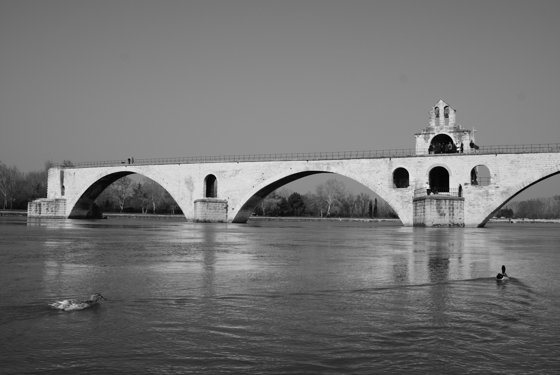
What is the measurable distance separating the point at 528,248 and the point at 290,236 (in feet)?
32.1

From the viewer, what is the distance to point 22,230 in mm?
23857

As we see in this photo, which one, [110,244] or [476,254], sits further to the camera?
[110,244]

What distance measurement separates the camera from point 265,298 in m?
5.99

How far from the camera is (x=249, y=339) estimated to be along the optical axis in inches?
162

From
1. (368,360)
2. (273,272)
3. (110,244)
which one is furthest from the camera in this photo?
(110,244)

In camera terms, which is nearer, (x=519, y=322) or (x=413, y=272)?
(x=519, y=322)

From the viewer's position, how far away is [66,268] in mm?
8762

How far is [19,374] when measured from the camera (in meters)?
3.27

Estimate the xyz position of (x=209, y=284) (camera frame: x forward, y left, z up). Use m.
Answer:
(7.04, 0.99, -1.37)

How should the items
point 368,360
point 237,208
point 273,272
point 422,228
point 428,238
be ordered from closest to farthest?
1. point 368,360
2. point 273,272
3. point 428,238
4. point 422,228
5. point 237,208

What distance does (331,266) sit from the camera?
959 centimetres

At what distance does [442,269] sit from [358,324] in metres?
4.92

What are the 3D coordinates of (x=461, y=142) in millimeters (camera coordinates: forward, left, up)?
(41296, -14972, 3717)

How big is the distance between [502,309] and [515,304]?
1.41 feet

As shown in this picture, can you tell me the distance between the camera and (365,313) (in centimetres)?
514

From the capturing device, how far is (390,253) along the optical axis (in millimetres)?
12865

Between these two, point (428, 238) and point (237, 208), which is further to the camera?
point (237, 208)

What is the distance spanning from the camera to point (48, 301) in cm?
561

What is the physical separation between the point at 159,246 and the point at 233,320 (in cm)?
1034

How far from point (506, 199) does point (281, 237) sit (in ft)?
73.1

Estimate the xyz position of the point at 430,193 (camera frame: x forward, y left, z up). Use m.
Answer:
(37.43, -11.27, -0.44)

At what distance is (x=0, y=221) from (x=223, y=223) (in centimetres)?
1849
